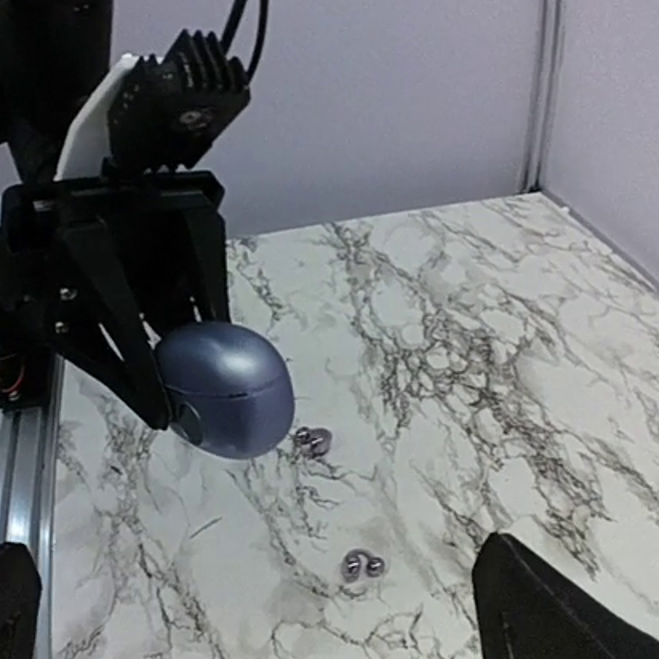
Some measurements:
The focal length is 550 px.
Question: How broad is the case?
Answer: The case: about 1.7 inches.

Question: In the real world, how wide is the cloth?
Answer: I can't tell, because I don't see any cloth.

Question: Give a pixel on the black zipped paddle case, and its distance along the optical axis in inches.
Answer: I don't see a black zipped paddle case.

